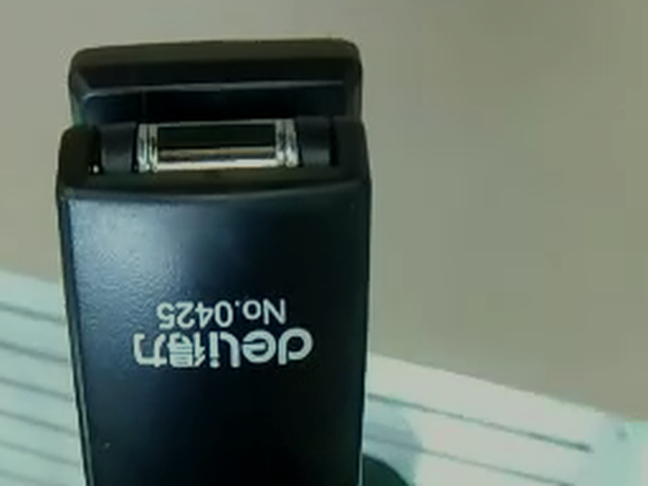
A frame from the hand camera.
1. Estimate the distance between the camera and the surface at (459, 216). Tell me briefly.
Roughly 0.270 metres from the viewpoint.
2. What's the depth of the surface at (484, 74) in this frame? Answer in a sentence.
The depth is 0.246 metres.
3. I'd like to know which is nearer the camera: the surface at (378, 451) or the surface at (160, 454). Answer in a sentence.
It looks like the surface at (160, 454) is nearer.
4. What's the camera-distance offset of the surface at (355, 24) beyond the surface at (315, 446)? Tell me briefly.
Close to 0.152 metres.
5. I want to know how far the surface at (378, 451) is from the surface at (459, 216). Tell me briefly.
Best guess: 0.274 metres.
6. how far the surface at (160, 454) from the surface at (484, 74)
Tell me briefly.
Approximately 0.179 metres.
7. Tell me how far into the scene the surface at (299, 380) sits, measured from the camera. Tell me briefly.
Looks like 0.091 metres.
